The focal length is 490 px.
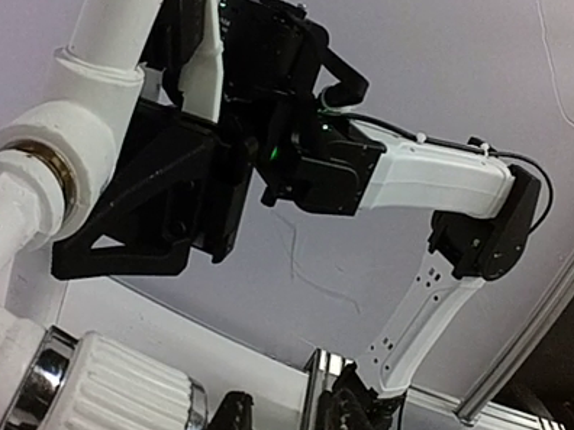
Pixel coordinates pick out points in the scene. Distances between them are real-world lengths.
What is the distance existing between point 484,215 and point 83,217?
396 millimetres

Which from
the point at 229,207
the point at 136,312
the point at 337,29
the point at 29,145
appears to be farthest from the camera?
the point at 136,312

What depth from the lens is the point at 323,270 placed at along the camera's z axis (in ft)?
2.530

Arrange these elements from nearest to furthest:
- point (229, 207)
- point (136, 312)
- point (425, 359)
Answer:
point (229, 207)
point (136, 312)
point (425, 359)

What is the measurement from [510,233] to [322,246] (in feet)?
1.142

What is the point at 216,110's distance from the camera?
22.3cm

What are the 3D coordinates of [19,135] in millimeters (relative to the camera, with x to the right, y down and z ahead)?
(-75, -21, 124)

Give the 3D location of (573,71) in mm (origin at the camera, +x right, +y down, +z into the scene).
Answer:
(410, -195, 601)

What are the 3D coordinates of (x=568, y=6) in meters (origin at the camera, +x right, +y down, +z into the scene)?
(0.396, -0.281, 0.567)

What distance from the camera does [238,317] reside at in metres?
0.824

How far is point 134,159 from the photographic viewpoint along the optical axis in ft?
0.583

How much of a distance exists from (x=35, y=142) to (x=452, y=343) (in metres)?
0.795

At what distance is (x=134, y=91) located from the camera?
0.153 m

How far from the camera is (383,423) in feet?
1.930

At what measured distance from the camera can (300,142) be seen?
310 millimetres

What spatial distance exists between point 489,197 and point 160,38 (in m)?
0.344

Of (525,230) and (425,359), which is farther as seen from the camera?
(425,359)

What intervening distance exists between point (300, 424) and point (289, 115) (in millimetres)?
545

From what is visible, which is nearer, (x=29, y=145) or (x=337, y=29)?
(x=29, y=145)

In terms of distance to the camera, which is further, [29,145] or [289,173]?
[289,173]

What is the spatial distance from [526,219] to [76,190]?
0.438 meters

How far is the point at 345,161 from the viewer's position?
1.068 ft

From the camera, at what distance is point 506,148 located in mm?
656
